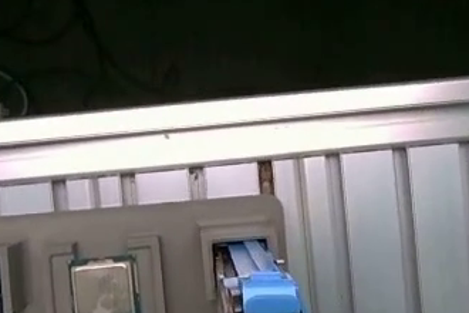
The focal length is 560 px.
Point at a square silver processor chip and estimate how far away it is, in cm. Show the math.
Location: (105, 298)
Edge pixels: (73, 294), (135, 289)
Size in pixels = sqrt((135 - 73)^2 + (294 - 289)^2) = 62 px
Actual size: about 3.4 cm
Distance from the camera = focal length * actual size / size in pixels = 560 * 3.4 / 62 = 30.7 cm
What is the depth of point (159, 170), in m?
0.328
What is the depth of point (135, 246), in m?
0.307
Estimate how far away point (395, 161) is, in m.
0.332
